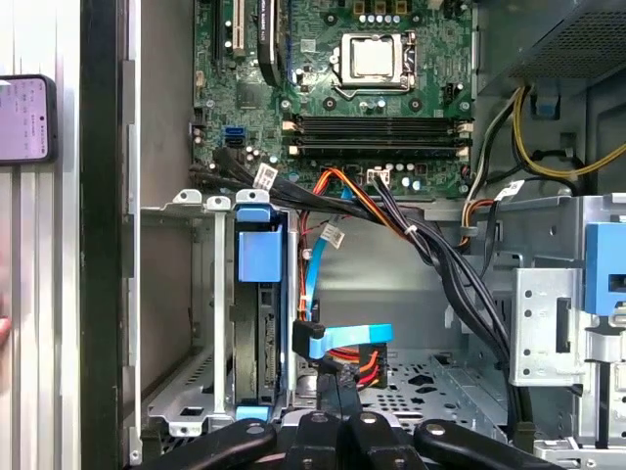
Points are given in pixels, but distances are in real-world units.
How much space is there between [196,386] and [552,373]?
8.10 inches

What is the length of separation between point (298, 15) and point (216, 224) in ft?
0.77

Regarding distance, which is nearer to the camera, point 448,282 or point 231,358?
point 231,358

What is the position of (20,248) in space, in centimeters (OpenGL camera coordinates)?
(-27.8, -0.8, -36.3)

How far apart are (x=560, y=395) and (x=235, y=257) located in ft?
0.64

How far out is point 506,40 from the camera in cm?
29.6

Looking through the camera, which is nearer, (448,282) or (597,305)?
(597,305)

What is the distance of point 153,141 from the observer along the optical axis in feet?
0.84

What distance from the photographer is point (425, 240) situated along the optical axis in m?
0.29

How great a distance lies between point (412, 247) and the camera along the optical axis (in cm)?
35.8

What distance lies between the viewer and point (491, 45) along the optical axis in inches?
12.64

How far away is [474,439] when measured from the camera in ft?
0.34

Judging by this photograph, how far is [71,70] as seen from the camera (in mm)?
358

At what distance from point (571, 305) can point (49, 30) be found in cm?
47.0

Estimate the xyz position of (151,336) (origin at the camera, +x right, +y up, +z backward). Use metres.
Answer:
(-0.106, -0.064, -0.253)

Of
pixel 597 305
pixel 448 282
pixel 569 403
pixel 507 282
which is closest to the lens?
pixel 597 305

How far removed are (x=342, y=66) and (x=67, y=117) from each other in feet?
0.85

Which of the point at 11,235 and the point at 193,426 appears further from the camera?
the point at 11,235

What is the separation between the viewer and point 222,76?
339mm

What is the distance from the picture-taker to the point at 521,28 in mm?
272

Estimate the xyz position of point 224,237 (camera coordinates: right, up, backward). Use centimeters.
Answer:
(-4.7, 0.1, -20.6)

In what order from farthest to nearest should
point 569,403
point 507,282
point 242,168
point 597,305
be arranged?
point 507,282
point 242,168
point 569,403
point 597,305

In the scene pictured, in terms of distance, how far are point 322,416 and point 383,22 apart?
332 mm
